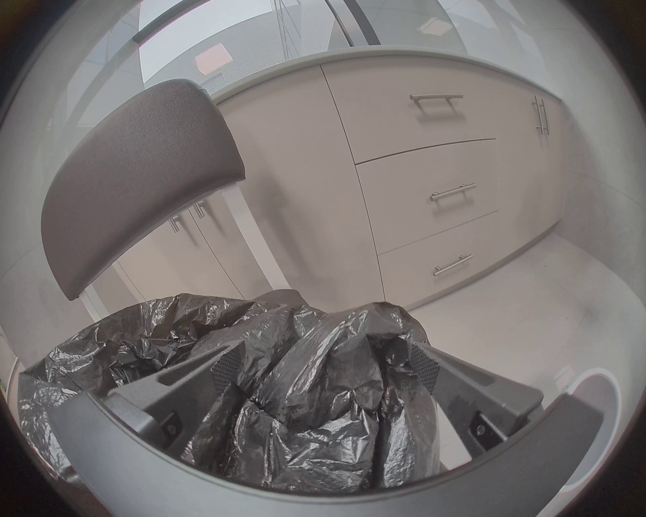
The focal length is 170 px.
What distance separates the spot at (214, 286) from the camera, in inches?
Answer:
16.5
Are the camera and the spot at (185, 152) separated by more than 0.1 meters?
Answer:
Yes
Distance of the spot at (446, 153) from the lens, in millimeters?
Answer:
318
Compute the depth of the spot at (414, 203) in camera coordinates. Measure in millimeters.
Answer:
371
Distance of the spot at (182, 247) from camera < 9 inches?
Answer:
No
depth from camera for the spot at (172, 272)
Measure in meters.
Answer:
0.387
